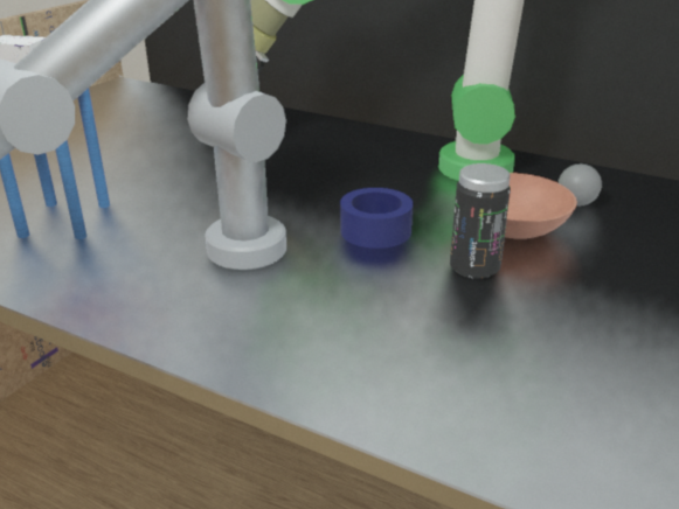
Question: Tell me which of the ball located at (581, 182) and the surface at (499, 224) is more distant from the lens.
Answer: The ball located at (581, 182)

Question: Could you estimate how far the jar located at (479, 220) is from the camera?
Answer: 94.1 cm

Question: Find the distance between the surface at (519, 143) and the camera.
Answer: 152.7 cm

Question: Please report the distance between the lens and the surface at (670, 207).
Answer: 118.5 cm

Question: Is the camera closer to the surface at (457, 155) than to the surface at (18, 426)? Reply YES or NO.
Answer: YES

Question: How far from the camera would you say the surface at (41, 137) is?
Answer: 81.8 cm

